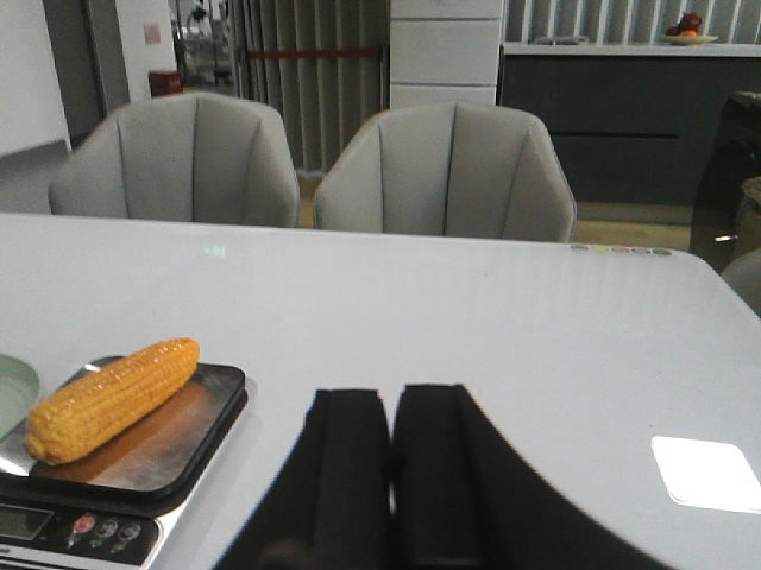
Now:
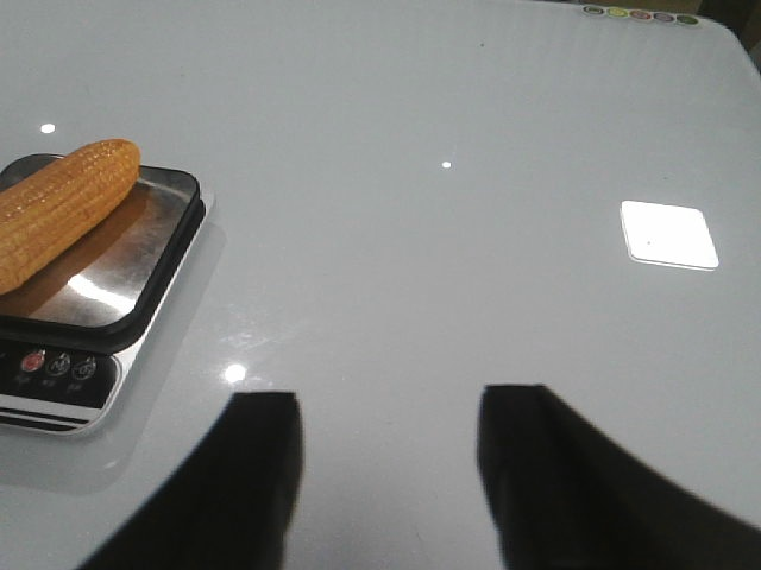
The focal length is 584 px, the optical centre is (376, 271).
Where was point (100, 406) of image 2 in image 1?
[140, 564]
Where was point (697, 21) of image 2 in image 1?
[671, 253]
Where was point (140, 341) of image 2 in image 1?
[182, 506]
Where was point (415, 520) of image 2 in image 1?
out of view
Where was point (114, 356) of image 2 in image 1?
[157, 520]
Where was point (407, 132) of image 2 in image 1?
[424, 341]
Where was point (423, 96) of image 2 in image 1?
[438, 314]
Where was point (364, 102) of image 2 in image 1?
[387, 319]
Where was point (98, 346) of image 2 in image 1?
[144, 510]
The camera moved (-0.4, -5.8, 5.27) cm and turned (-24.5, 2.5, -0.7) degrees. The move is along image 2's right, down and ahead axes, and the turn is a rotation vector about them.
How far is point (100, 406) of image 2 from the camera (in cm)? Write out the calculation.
In image 1: (140, 564)
Lens distortion: small
With the camera's turn undone = (140, 564) rotated by (24.5, -2.5, 0.7) degrees = (135, 293)
Shift in y = 293 − 406 = -113 px
Pixels from centre = 293 − 271 = 22 px
Depth = (focal length × move down − pixels from centre × move ahead) ÷ shift = (584 × (-5.8) − 22 × 5.27) ÷ (-113) = (-3387.2 − 115.94) ÷ (-113) = -3503.14 ÷ (-113) = 31.0 cm
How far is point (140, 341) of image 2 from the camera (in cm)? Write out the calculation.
In image 1: (182, 506)
Lens distortion: small
With the camera's turn undone = (182, 506) rotated by (24.5, -2.5, 0.7) degrees = (167, 244)
Shift in y = 244 − 341 = -97 px
Pixels from centre = 244 − 271 = -27 px
Depth = (focal length × move down − pixels from centre × move ahead) ÷ shift = (584 × (-5.8) − (-27) × 5.27) ÷ (-97) = (-3387.2 − (-142.29)) ÷ (-97) = -3244.91 ÷ (-97) = 33.5 cm
